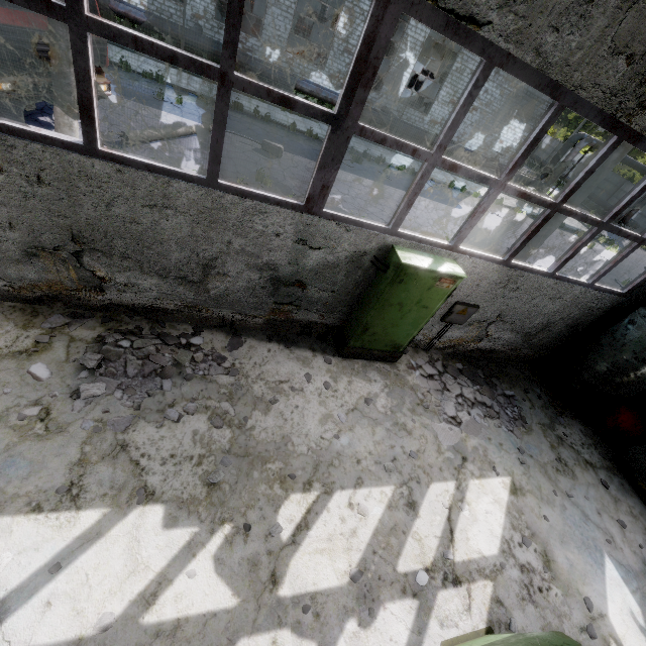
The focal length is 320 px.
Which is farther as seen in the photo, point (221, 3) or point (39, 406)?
point (221, 3)

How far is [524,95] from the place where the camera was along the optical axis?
2608cm

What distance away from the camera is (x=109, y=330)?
520 centimetres

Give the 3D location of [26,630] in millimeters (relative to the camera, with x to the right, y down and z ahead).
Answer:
(-2682, 2782, 2924)

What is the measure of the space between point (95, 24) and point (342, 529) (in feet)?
20.5

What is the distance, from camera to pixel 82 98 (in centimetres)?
333

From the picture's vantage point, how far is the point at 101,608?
10.4 feet

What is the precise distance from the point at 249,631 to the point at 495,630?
10.8ft

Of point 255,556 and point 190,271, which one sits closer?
point 255,556

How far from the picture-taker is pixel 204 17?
64.7 ft

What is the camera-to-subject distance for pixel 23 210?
4.00 meters

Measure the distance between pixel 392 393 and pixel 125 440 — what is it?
4.58m

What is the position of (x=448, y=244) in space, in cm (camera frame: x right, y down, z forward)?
(218, -136, 561)

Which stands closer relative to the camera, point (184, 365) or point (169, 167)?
point (169, 167)

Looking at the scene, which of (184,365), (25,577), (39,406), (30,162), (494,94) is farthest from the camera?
(494,94)

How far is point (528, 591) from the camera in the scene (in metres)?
4.79

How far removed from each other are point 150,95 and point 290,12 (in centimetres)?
1367

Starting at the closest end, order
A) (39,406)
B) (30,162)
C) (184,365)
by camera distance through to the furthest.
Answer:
(30,162)
(39,406)
(184,365)

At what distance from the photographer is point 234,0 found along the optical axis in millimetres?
3000

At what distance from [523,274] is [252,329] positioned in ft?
18.0

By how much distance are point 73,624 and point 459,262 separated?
6.89m

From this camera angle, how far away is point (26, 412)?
4.04 metres

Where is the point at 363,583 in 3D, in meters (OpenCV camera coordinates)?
(0.52, 3.32, 4.11)
